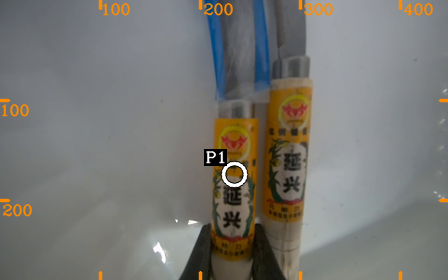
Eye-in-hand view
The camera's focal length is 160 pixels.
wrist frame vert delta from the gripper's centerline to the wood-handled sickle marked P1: 5cm up
